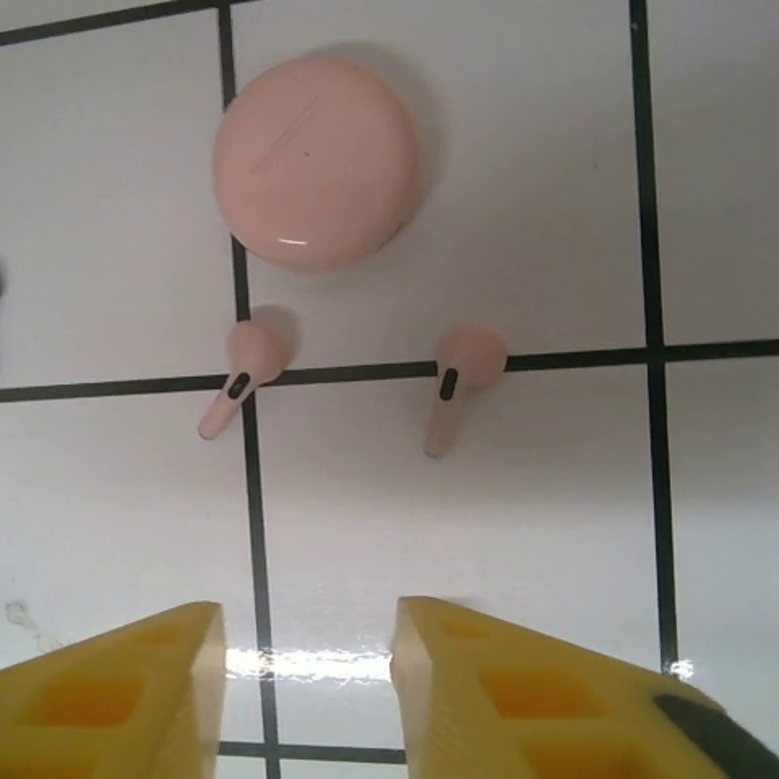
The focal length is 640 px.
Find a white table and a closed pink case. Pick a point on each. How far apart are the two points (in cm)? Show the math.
White table: at (72, 520), depth ≈ 18.0 cm
Closed pink case: at (317, 163), depth ≈ 14.3 cm
Offset in the image plane ≈ 11.0 cm
Depth offset = 18.0 - 14.3 = 3.7 cm
Distance = √(offset in the image plane² + depth offset²) = √(11.0² + 3.7²) = 11.6 cm
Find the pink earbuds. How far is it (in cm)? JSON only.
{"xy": [241, 374], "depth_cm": 15.4}
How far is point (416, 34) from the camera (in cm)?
15.7
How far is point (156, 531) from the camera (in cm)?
17.5
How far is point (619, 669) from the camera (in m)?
0.07
